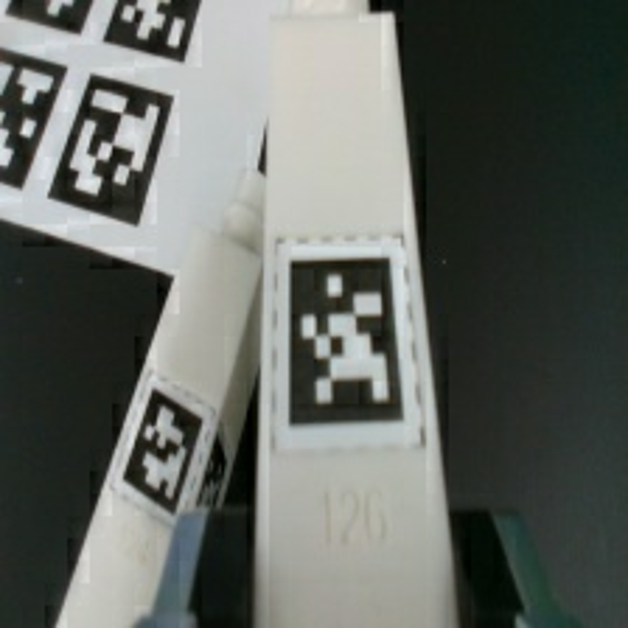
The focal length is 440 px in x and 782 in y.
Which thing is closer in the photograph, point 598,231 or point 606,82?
point 598,231

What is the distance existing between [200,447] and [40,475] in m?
0.078

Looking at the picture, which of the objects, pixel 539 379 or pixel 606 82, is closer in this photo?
pixel 539 379

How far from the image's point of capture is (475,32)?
252 millimetres

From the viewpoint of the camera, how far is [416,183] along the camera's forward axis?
22.2 cm

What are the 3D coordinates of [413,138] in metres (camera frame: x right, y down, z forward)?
(0.049, -0.050, 0.230)

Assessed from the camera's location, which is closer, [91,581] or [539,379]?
[91,581]

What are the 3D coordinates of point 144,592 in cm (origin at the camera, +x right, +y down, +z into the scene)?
(-5.4, 5.0, 13.9)

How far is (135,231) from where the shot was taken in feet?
0.702

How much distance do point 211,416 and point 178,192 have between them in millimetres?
90

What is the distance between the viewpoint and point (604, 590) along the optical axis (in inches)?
6.61

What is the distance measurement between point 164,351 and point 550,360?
6.37 inches

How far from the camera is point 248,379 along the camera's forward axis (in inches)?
7.13

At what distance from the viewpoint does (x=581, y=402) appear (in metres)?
0.189

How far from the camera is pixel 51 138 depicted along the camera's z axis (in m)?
0.230

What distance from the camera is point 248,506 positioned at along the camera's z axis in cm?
17.7

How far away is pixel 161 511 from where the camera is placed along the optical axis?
14.6cm

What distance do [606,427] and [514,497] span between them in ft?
0.150

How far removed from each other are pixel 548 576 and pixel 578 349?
0.061m

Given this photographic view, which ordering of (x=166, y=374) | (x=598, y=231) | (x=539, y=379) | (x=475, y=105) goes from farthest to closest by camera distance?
(x=475, y=105) → (x=598, y=231) → (x=539, y=379) → (x=166, y=374)

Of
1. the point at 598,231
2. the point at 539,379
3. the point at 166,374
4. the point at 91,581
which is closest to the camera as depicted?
the point at 91,581

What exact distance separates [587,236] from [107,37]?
0.850ft

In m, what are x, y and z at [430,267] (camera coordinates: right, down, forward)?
(0.053, -0.011, 0.208)
